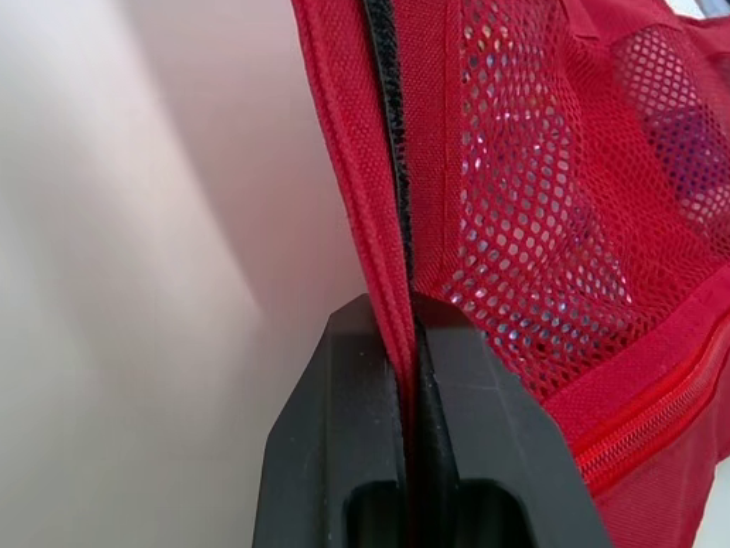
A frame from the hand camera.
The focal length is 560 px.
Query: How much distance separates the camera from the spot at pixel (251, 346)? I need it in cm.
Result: 9.6 centimetres.
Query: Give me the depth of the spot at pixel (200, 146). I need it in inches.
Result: 4.1 inches.
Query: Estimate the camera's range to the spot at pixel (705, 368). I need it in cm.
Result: 12.4 centimetres.
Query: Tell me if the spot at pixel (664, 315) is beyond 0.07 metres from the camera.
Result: Yep.
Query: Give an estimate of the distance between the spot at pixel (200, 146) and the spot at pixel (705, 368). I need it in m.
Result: 0.116 metres.
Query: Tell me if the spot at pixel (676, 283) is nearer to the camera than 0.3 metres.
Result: Yep.
